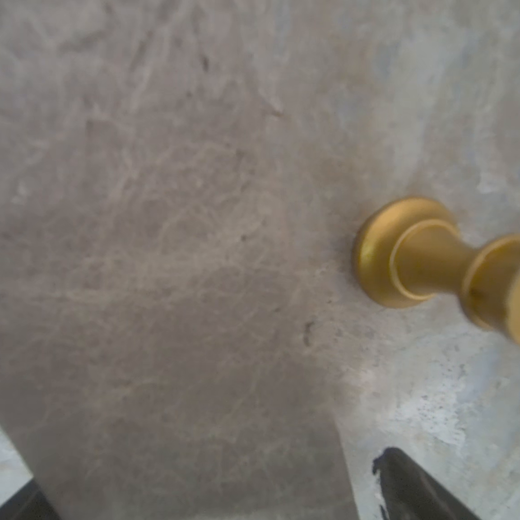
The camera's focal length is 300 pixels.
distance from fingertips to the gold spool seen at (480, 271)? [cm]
8.0cm
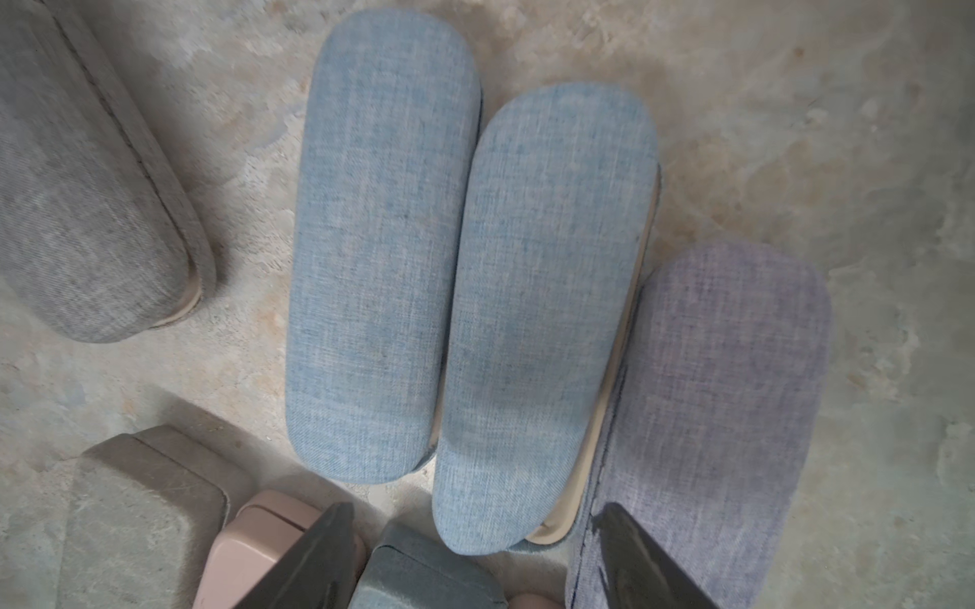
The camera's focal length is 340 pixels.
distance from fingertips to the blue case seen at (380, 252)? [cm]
8.3cm
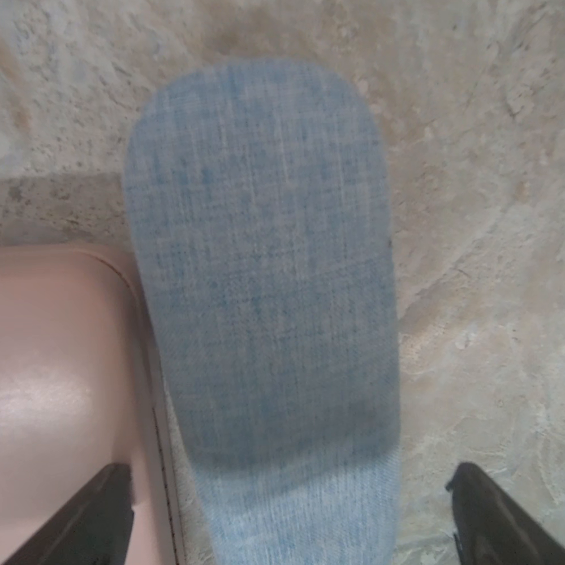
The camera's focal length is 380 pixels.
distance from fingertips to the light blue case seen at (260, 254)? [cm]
5.4cm
